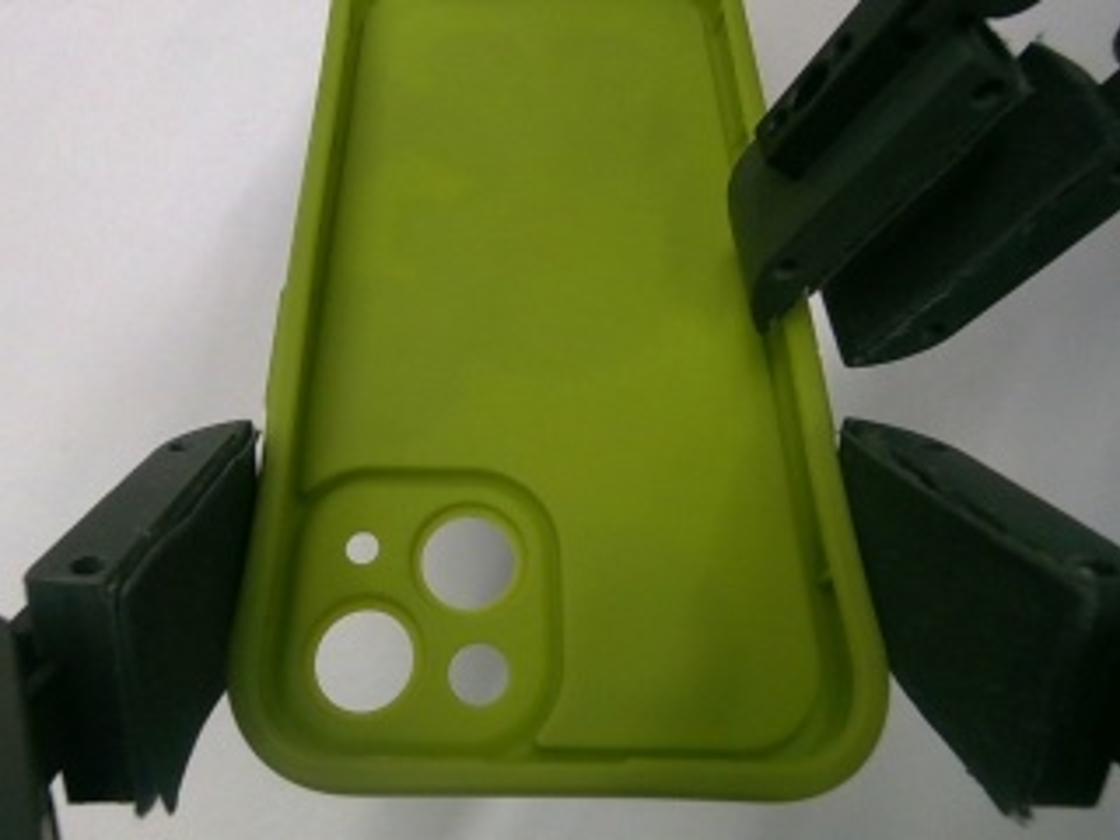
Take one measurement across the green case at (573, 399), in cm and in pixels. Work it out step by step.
Real size: about 6.7 cm
Opposite edges: (271, 399), (824, 399)
Size in the image = 824 - 271 = 553 px
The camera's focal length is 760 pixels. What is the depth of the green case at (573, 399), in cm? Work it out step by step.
Depth = focal length * real size / size in the image = 760 * 6.7 / 553 = 9.2 cm
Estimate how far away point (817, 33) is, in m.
0.204
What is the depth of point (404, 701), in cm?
8.2
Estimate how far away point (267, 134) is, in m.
0.230
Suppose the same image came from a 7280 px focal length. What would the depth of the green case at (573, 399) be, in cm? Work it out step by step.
Depth = focal length * real size / size in the image = 7280 * 6.7 / 553 = 88.2 cm
